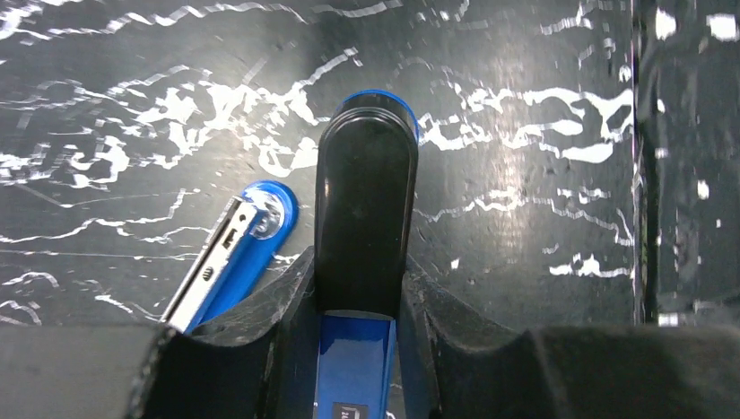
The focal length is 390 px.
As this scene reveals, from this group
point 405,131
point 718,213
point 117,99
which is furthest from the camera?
point 117,99

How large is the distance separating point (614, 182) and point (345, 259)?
0.178m

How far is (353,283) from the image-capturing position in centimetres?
11.7

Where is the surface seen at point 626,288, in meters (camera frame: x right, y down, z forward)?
(0.141, 0.043, 0.213)

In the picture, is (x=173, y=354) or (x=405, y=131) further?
(x=405, y=131)

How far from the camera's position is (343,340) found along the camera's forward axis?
0.415ft

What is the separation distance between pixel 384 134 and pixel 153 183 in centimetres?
20.5

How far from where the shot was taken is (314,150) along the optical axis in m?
0.236

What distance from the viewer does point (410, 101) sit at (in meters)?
0.231

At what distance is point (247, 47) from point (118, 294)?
180 millimetres

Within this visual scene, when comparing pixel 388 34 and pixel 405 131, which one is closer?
pixel 405 131

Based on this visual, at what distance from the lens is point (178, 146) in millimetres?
246

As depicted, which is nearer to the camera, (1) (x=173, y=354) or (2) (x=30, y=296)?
(1) (x=173, y=354)

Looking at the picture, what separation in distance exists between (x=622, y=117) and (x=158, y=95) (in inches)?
11.08

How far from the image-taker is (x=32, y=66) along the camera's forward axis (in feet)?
0.856

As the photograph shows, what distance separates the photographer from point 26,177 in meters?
0.258

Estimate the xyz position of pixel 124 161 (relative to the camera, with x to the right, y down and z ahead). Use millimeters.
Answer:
(-161, -31, 250)

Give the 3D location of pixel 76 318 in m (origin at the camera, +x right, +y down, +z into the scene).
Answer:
(-0.194, 0.072, 0.250)

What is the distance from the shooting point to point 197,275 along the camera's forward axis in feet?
0.699

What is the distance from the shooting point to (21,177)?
0.259 metres

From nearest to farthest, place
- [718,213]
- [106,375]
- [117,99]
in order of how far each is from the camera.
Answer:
[106,375] < [718,213] < [117,99]

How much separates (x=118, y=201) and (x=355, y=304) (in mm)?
209

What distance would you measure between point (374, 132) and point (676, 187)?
0.203 meters
